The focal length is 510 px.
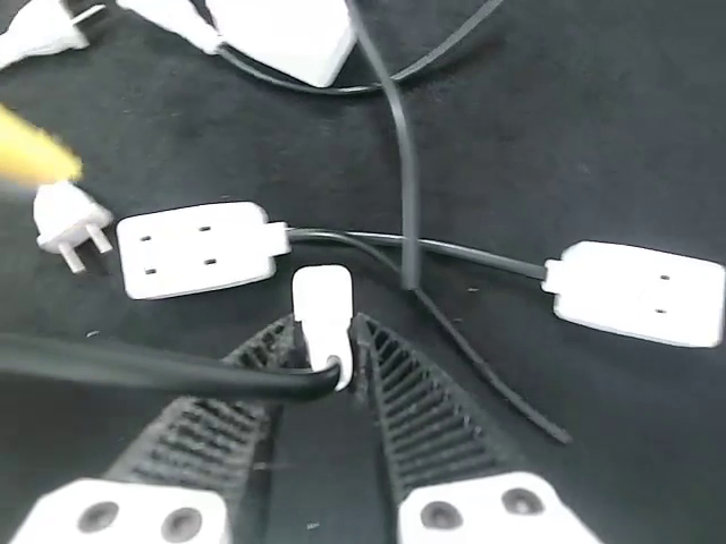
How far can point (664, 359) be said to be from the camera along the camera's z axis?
19.1cm

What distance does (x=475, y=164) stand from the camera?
0.204m

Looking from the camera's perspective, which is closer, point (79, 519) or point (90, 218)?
point (79, 519)

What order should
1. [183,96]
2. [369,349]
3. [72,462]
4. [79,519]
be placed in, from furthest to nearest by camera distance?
1. [183,96]
2. [72,462]
3. [369,349]
4. [79,519]

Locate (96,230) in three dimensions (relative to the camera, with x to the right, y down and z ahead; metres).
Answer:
(-0.097, -0.013, 0.193)

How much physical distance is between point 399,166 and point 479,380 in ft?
0.287

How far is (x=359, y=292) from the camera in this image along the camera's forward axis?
19.6cm

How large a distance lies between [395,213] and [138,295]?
0.320ft

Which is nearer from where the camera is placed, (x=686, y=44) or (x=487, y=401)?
(x=487, y=401)

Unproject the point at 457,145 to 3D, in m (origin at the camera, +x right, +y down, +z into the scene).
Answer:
(0.040, -0.047, 0.205)

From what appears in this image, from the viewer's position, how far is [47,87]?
0.209 meters

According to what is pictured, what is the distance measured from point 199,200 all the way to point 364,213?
65 mm

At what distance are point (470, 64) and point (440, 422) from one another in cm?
16.4

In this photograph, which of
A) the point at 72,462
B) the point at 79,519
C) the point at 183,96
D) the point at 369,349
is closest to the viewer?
the point at 79,519

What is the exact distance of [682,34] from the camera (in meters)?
0.212

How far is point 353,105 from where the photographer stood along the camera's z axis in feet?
0.682

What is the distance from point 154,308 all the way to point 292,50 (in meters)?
0.110

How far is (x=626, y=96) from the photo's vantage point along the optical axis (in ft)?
0.681

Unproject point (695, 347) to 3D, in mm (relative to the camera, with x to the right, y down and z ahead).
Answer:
(126, 31, 192)

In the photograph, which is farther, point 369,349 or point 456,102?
point 456,102

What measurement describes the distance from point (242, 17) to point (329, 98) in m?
0.043

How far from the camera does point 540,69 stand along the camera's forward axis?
0.210 meters

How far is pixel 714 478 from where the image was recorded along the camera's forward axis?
0.184 metres
